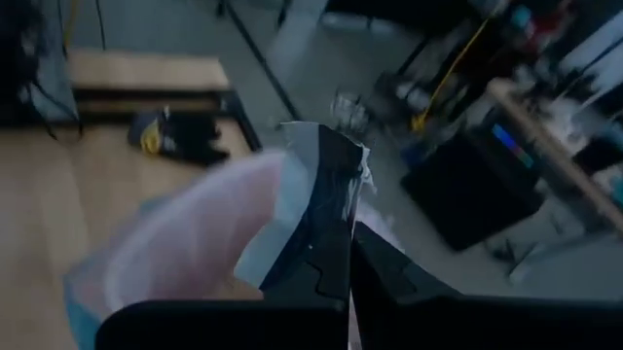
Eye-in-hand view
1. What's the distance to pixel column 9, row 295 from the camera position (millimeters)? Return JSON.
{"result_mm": 358}
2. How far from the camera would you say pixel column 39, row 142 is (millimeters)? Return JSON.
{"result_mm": 469}
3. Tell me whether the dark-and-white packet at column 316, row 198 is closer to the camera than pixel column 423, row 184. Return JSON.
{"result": true}
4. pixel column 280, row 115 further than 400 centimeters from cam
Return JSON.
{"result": false}
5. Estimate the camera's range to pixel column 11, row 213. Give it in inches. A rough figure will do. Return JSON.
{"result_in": 16}
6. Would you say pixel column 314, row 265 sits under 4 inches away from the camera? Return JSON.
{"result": true}
